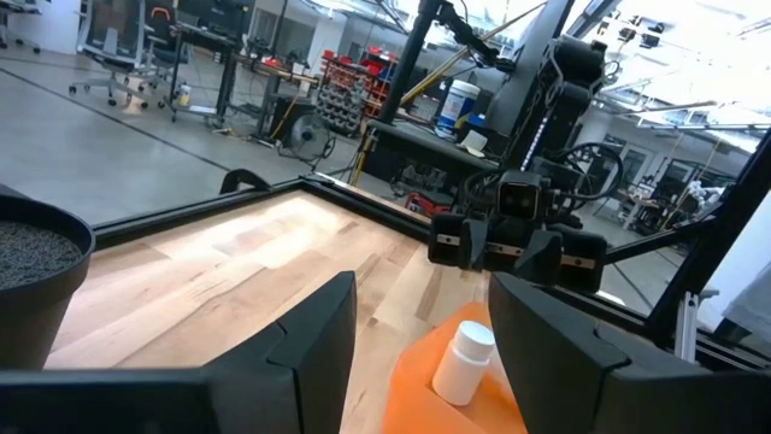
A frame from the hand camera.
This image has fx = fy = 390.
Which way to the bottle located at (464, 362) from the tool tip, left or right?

Easy: right.

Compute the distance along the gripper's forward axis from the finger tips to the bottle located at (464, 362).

Still 0.203 m.

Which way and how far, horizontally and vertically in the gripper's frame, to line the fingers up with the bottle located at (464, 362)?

It's 0.060 m to the right and 0.194 m down in the gripper's frame.

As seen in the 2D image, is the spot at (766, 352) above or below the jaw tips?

In the 2D image, the spot at (766, 352) is below the jaw tips.

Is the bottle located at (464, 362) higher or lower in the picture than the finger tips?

The bottle located at (464, 362) is lower in the picture.

